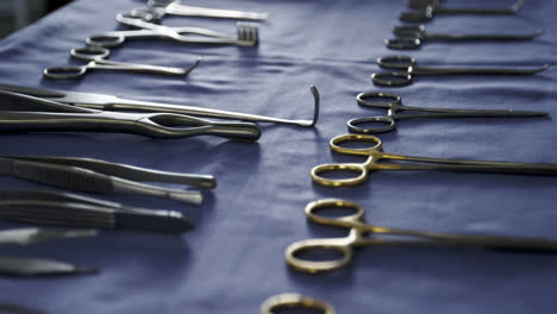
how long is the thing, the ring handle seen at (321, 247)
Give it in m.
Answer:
0.03 metres
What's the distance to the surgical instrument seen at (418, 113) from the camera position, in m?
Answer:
0.66 metres
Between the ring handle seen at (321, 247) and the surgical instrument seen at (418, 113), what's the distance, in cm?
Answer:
19 centimetres
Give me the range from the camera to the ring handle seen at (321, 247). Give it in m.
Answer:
0.50 metres
